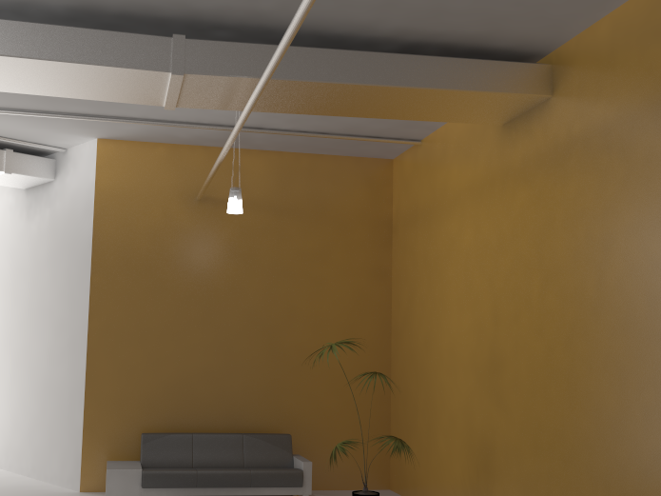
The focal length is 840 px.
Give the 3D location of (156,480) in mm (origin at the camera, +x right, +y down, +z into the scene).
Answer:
(-1988, 2651, 9509)

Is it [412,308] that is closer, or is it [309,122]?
[309,122]

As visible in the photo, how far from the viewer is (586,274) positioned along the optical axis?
22.7ft

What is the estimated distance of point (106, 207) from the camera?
1078 cm

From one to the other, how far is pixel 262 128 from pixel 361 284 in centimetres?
264

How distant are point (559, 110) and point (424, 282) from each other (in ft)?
11.4

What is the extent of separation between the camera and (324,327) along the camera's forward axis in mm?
11325

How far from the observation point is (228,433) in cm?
1052

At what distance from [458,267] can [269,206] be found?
3043 mm

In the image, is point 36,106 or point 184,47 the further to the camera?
point 36,106

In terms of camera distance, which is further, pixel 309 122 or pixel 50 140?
pixel 50 140

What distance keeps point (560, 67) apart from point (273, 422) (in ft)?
19.4

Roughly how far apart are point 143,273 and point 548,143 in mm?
5538

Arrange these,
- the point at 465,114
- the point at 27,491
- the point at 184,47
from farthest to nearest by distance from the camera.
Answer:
1. the point at 27,491
2. the point at 465,114
3. the point at 184,47

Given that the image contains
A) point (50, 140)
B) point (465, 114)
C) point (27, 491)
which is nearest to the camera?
point (465, 114)

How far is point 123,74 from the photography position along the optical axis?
6835mm

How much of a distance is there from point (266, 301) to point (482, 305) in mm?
3402

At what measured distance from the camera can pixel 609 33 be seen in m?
6.77

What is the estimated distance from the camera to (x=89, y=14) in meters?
6.83

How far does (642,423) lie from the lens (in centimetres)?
610

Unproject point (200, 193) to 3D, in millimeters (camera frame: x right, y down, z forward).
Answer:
(-1660, -690, 10670)

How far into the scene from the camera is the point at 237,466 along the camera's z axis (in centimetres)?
1031

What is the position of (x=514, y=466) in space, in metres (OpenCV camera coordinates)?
(1.70, 2.04, 7.93)
